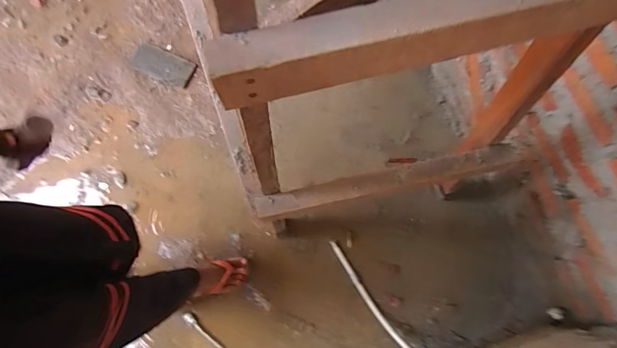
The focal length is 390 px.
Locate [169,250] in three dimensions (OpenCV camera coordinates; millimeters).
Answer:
(-419, 231, 1179)

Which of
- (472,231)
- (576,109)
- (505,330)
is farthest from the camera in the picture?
(472,231)

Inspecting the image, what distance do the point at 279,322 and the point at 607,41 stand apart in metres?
1.04

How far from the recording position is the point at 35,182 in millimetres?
1172

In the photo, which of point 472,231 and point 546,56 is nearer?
point 546,56

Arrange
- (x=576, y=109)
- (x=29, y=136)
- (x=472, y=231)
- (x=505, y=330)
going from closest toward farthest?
(x=29, y=136) → (x=576, y=109) → (x=505, y=330) → (x=472, y=231)

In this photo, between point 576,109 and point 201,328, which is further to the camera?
point 201,328

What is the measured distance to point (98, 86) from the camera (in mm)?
1259

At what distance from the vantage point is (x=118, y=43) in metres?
1.30

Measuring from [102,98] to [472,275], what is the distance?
128.0 centimetres

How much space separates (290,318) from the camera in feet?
3.82

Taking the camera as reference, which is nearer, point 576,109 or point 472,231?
point 576,109

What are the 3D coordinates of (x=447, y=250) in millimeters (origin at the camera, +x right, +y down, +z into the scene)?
(427, 235, 1202)

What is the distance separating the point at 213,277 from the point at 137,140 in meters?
0.50

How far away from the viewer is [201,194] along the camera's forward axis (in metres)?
1.22

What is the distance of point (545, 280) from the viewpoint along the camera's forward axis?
1.16 meters

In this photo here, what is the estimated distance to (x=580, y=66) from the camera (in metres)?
0.79

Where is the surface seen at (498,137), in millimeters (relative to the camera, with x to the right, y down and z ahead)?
(362, -69, 747)

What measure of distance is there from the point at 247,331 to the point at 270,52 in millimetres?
1014

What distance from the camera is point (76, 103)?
1245mm

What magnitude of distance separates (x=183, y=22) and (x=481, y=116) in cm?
100.0

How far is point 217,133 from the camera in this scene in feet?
4.08

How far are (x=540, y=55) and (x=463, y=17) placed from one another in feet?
1.09
